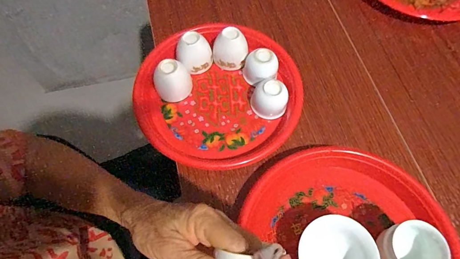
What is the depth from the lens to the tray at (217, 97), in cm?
43.1
